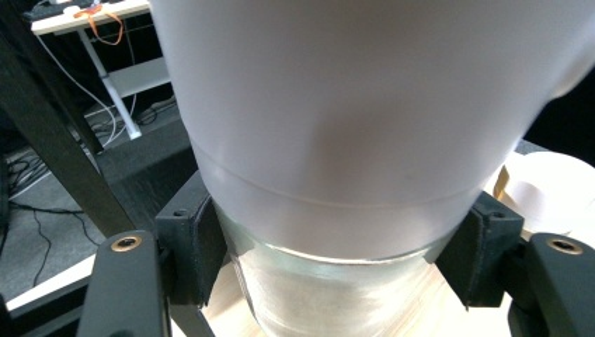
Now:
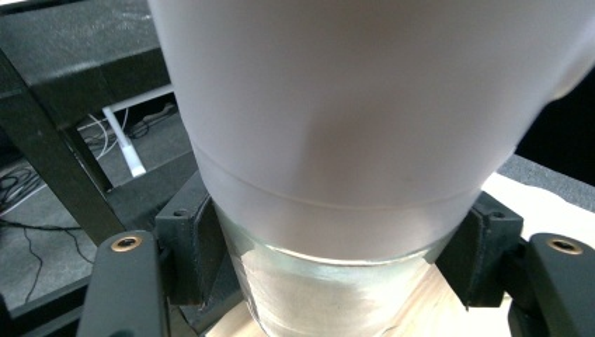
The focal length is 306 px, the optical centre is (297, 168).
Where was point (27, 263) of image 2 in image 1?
[36, 244]
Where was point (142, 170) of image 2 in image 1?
hidden
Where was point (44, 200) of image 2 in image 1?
[53, 184]
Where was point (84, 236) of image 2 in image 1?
[91, 221]
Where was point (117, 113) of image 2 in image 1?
[125, 99]
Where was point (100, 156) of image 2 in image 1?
[107, 143]
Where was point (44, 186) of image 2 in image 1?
[53, 170]
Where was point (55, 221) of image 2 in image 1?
[64, 204]
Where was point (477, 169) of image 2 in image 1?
on the gripper
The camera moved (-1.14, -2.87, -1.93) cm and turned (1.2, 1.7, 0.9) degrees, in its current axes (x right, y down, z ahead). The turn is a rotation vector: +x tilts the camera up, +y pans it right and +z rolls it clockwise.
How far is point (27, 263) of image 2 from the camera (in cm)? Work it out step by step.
In image 1: (36, 244)
Lens distortion: small
With the camera's turn undone = (36, 244) rotated by (-1.2, -1.7, -0.9) degrees = (20, 257)
Parallax in x = 20 - 27 = -7 px, too small to triangulate
Depth by eye: about 124.1 cm
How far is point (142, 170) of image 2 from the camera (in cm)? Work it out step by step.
In image 1: hidden, so can't triangulate
Depth by eye: about 163.7 cm
